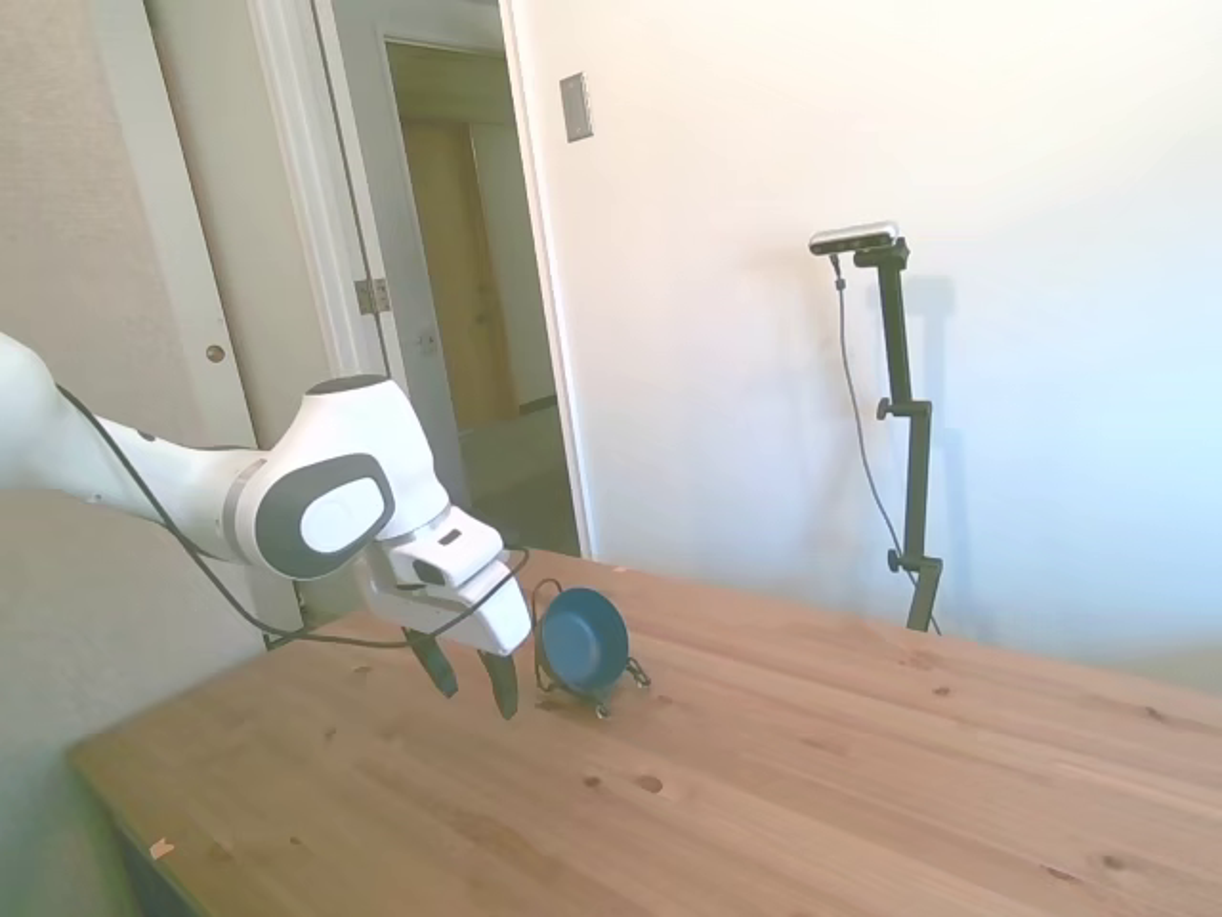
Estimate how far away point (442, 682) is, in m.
0.770
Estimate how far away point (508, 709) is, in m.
0.721
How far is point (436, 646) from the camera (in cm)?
76.1
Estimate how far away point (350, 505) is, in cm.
56.8
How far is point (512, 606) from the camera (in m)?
0.648
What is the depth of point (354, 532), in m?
0.573
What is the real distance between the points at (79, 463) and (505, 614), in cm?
33.0
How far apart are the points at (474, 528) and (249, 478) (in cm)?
18.4
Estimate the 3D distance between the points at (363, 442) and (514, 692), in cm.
28.9
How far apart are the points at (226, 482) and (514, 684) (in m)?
0.317
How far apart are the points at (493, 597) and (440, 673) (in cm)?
18.2
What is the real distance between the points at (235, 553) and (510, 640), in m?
0.229
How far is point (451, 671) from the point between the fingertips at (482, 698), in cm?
4.5
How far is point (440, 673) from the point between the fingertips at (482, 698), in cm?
5.0
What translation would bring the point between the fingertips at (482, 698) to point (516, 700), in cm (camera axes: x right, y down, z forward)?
3.9, -0.8, -3.1
